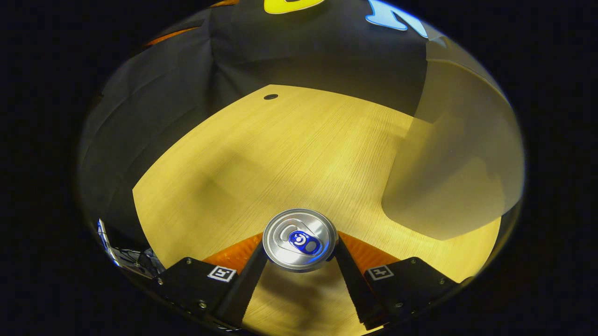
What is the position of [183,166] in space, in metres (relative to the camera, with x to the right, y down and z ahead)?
(-0.296, -0.018, 0.294)

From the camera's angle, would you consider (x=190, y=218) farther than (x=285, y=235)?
Yes

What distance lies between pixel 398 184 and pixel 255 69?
2.462 feet

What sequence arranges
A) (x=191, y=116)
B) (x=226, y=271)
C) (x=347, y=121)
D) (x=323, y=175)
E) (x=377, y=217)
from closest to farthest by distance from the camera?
(x=226, y=271), (x=377, y=217), (x=323, y=175), (x=347, y=121), (x=191, y=116)

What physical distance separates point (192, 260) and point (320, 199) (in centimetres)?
19.0

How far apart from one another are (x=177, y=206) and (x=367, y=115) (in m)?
0.541

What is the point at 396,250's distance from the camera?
0.152 meters

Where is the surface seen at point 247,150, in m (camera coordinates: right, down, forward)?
(-0.112, -0.055, 0.305)

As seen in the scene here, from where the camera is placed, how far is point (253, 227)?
198 mm

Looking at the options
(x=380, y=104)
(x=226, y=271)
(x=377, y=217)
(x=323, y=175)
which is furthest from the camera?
(x=380, y=104)

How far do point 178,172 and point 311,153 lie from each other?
1.081ft

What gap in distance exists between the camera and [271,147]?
1.001 ft

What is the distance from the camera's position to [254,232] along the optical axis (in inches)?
7.65

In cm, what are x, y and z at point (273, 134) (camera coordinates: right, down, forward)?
(-6.0, -10.2, 33.3)

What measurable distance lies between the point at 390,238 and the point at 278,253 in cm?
16.5

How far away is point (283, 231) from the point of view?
0.117 metres

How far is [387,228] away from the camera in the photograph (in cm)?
17.7

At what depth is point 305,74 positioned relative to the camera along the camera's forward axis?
445 mm

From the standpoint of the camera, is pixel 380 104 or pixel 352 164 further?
pixel 380 104

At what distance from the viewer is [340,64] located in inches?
13.36

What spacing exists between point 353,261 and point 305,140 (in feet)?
0.902

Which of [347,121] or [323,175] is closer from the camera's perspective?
[323,175]

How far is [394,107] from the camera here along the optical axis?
37.1 cm
